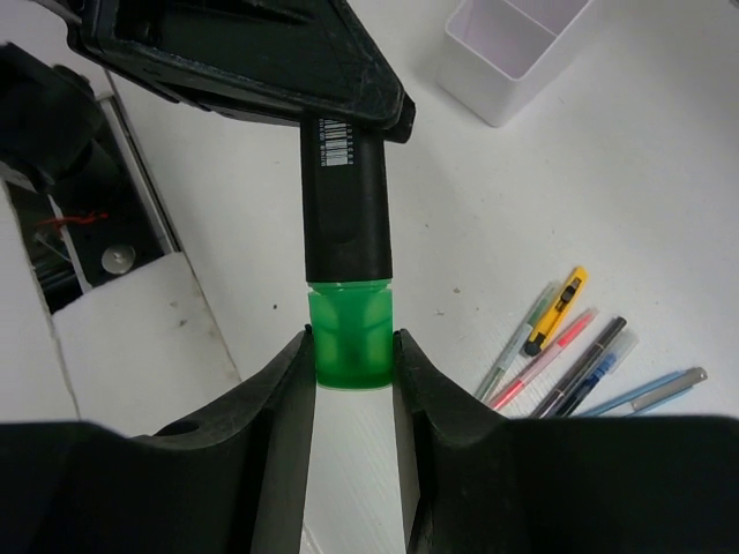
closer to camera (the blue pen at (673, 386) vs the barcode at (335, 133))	barcode
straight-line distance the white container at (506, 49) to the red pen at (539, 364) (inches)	12.1
